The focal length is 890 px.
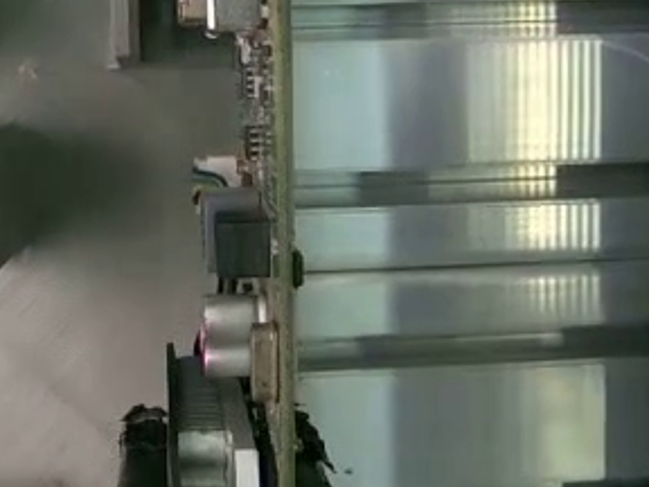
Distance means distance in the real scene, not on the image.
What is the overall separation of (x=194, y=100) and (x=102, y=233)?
0.122 feet

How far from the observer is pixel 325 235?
0.215 metres

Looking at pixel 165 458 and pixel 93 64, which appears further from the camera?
pixel 93 64

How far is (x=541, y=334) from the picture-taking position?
0.228 meters

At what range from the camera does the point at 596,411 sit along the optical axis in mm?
233

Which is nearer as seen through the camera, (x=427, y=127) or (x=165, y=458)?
(x=165, y=458)

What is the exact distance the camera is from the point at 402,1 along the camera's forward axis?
210 millimetres

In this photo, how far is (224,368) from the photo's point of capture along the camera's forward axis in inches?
5.23

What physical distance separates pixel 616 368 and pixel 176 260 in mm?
111

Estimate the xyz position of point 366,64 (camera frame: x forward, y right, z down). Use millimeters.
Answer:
(211, 9, -42)

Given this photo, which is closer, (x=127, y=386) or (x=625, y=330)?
(x=127, y=386)

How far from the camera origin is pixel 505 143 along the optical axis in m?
0.220

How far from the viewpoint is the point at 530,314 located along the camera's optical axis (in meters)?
0.227

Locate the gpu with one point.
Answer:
[253, 80]

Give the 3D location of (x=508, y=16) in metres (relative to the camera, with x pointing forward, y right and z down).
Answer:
(0.215, 0.043, -0.054)

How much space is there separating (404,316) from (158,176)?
6.8cm

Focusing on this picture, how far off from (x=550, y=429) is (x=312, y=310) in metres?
0.066

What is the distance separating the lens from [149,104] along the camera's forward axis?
198mm
